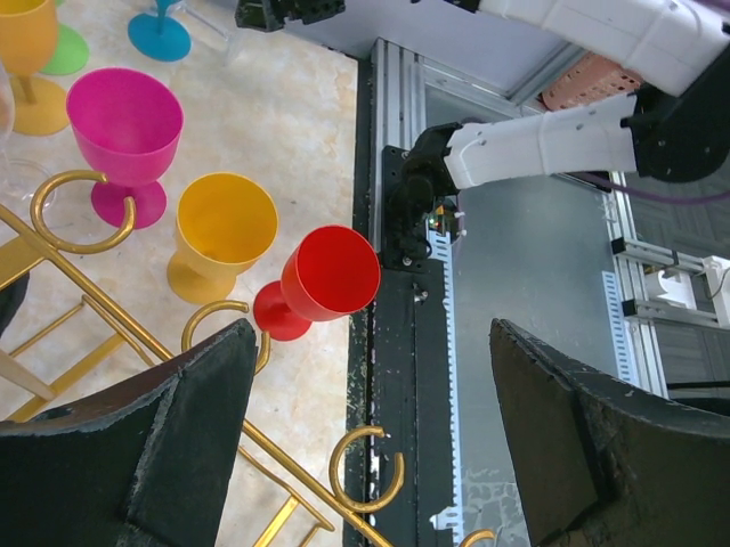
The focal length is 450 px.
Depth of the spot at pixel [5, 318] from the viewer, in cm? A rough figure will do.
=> Approx. 40 cm
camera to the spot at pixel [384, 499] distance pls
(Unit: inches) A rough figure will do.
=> Approx. 8 in
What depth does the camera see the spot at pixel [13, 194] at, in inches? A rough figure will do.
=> Approx. 18 in
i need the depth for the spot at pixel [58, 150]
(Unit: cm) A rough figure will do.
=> Approx. 48 cm
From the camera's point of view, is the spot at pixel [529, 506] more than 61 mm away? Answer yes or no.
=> Yes
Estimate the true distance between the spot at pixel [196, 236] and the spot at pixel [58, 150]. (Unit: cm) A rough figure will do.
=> Approx. 20 cm
